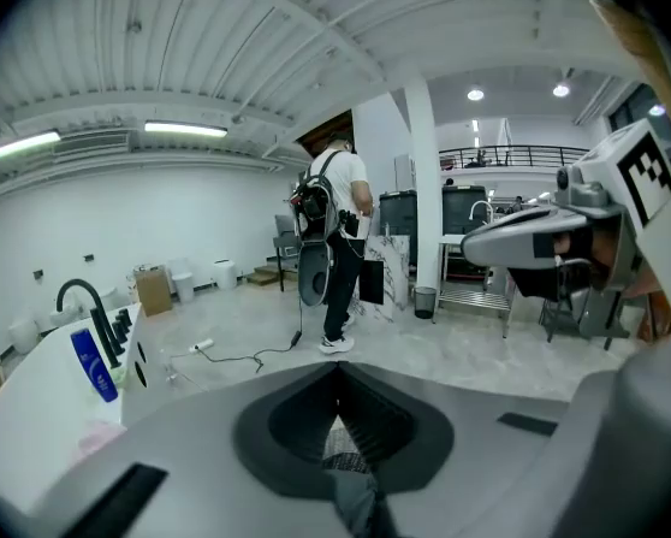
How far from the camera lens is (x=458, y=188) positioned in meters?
1.629

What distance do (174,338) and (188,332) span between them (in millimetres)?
158

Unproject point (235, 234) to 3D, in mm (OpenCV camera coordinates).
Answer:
(-2129, -756, 3547)

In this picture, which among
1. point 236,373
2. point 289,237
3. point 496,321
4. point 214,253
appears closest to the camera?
point 236,373

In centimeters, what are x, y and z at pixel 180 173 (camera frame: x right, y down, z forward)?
(-285.2, -180.0, 255.5)

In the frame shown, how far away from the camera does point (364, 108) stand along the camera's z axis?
2.155m

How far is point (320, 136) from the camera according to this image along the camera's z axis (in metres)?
2.863

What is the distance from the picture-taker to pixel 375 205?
253.5 centimetres

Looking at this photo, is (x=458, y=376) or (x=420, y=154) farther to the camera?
(x=420, y=154)

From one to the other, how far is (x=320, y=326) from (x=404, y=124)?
4428 millimetres

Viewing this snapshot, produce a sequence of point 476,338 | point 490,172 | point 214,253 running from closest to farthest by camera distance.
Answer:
point 476,338, point 214,253, point 490,172

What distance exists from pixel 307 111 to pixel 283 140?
2.373ft

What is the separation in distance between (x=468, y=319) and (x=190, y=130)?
13.266ft

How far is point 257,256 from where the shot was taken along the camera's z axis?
400.9cm

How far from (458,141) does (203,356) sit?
9.008 meters

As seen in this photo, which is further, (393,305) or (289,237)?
(289,237)

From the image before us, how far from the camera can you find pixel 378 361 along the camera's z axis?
3.769 feet

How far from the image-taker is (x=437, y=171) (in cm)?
153.2

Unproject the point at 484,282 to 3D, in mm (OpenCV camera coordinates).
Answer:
(1443, 117, 1483)

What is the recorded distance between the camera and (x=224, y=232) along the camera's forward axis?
3.357 meters

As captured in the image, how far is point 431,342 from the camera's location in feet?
4.215

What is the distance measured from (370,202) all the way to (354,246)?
294 millimetres
